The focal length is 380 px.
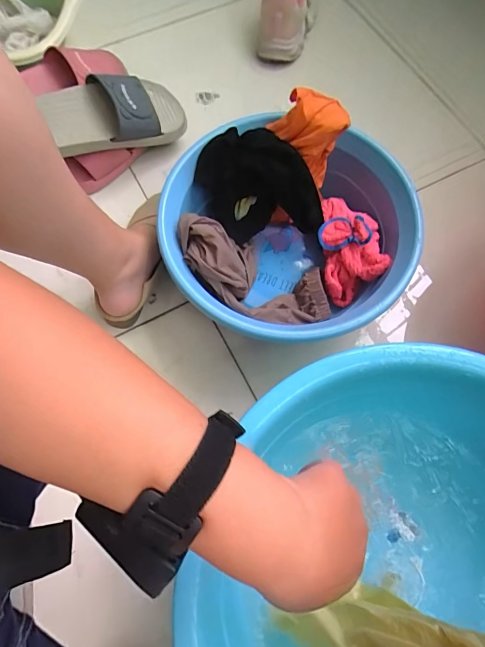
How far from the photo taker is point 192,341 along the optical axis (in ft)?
1.98

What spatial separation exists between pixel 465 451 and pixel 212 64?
107.6 cm

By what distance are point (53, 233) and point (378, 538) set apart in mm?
511

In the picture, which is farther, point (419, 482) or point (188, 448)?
point (419, 482)

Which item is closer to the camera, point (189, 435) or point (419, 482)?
point (189, 435)

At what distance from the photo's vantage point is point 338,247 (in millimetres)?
555

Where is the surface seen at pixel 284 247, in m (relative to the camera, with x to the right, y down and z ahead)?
(0.069, -0.123, 0.627)

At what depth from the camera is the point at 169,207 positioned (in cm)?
51.8

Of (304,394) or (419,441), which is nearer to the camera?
(304,394)

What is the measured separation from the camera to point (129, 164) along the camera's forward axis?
0.67 metres

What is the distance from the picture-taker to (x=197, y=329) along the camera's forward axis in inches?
23.65

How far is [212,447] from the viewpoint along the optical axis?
210 millimetres

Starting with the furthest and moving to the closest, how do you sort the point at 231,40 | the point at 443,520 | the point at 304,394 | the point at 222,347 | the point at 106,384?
the point at 231,40 → the point at 222,347 → the point at 443,520 → the point at 304,394 → the point at 106,384

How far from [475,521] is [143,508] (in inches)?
17.87

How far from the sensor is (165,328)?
0.60 meters

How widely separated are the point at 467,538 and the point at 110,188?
0.73 meters

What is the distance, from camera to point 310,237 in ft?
2.03

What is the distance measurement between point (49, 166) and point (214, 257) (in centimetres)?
20.9

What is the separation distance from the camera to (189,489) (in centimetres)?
19.4

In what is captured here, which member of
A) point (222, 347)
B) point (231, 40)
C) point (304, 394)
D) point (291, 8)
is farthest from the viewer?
point (231, 40)

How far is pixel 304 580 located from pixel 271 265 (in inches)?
18.29

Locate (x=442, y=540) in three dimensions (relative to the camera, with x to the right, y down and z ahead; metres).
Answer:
(0.245, 0.266, 0.471)

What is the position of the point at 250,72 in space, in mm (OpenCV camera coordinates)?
(16, -482, 740)
